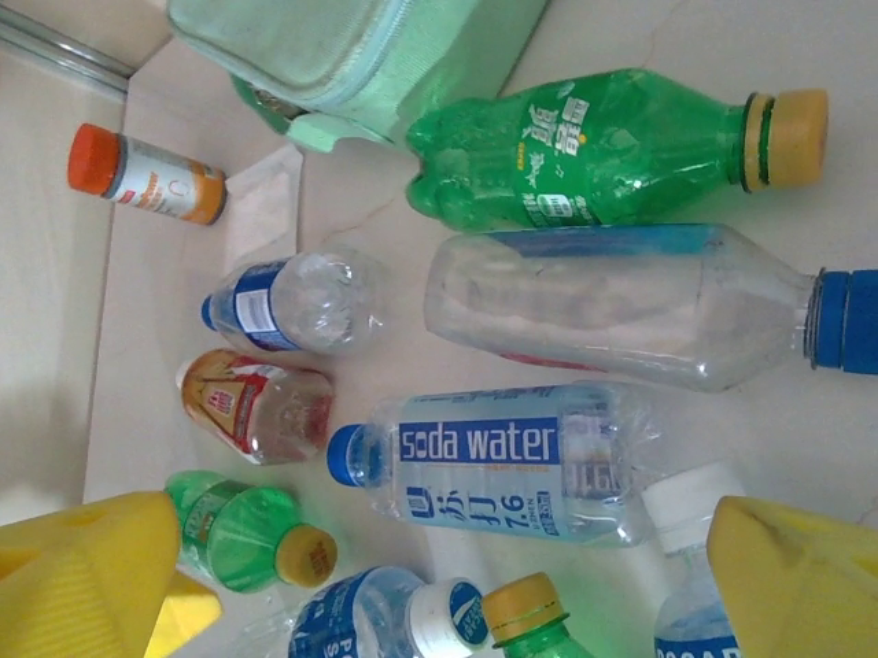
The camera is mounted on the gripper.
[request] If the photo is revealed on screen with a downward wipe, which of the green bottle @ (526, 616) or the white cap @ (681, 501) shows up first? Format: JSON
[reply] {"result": "the white cap"}
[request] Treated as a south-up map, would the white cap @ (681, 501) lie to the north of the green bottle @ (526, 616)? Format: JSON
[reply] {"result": "no"}
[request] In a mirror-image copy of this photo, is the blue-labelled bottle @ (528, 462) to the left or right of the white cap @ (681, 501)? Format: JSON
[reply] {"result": "right"}
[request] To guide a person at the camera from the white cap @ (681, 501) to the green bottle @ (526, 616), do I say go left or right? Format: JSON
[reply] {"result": "left"}
